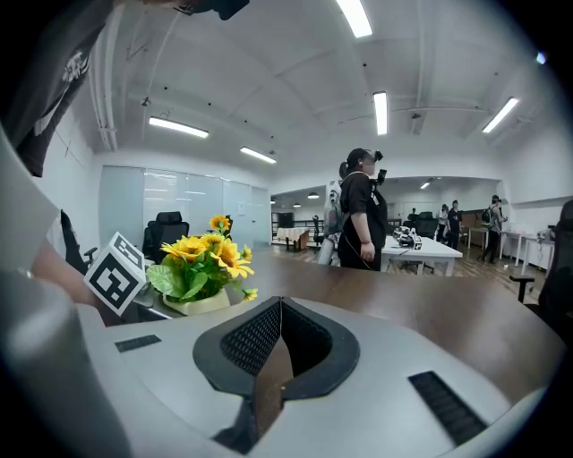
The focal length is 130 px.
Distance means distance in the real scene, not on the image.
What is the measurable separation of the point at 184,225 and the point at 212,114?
294.3 centimetres

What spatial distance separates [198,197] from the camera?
345.2 cm

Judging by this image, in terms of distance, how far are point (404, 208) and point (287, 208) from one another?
5.17 m

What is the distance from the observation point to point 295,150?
4.79 m

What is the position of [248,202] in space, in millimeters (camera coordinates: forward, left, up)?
(4892, 1381, 981)

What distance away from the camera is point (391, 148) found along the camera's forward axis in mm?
3077

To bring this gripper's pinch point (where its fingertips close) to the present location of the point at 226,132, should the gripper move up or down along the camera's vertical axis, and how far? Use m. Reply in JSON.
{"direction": "up", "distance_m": 2.884}

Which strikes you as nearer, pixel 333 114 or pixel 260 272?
pixel 260 272

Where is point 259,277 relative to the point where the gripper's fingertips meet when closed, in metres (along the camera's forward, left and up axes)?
(0.445, 0.105, -0.156)

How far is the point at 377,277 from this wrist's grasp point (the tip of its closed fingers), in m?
0.53

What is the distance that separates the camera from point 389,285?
385mm

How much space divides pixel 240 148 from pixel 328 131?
3.06 m

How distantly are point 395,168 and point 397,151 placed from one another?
1.746 feet

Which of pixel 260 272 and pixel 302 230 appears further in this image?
pixel 302 230

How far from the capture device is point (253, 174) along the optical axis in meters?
5.02

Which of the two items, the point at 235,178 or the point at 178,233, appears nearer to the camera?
the point at 178,233

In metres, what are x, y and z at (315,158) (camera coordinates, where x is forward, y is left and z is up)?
(4.475, -1.080, 2.521)

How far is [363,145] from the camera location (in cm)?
349.8

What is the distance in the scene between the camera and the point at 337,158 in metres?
4.08

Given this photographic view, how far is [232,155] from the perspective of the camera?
418.0 centimetres

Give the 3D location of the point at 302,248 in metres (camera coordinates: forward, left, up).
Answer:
(4.524, -0.564, -0.659)

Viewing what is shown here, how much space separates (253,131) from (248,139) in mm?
422

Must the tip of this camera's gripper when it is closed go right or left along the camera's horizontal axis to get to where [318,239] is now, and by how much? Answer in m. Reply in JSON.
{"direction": "right", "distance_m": 0.972}

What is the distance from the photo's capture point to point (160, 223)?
1.47 metres

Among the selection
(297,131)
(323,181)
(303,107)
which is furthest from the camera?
(323,181)

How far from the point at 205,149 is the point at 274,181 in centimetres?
297.4

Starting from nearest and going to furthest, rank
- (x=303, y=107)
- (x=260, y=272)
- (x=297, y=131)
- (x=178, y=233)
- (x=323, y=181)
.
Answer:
1. (x=260, y=272)
2. (x=178, y=233)
3. (x=303, y=107)
4. (x=297, y=131)
5. (x=323, y=181)
